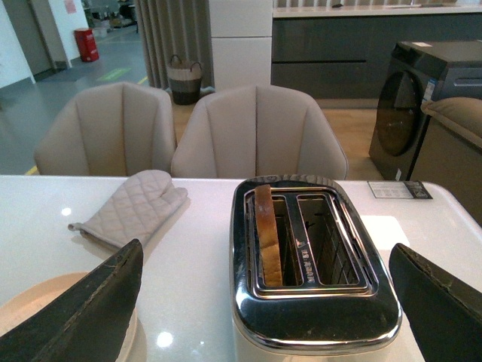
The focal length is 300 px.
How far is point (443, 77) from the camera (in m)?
1.488
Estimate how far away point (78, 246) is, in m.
0.585
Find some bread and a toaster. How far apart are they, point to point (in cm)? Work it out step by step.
Bread: at (268, 238), depth ≈ 30.8 cm
Toaster: at (313, 317), depth ≈ 24.6 cm
Gap across the image ≈ 6.3 cm
Depth gap = 30.8 - 24.6 = 6.2 cm
Total distance = √(gap across the image² + depth gap²) = √(6.3² + 6.2²) = 8.8 cm
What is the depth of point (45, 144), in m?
0.927
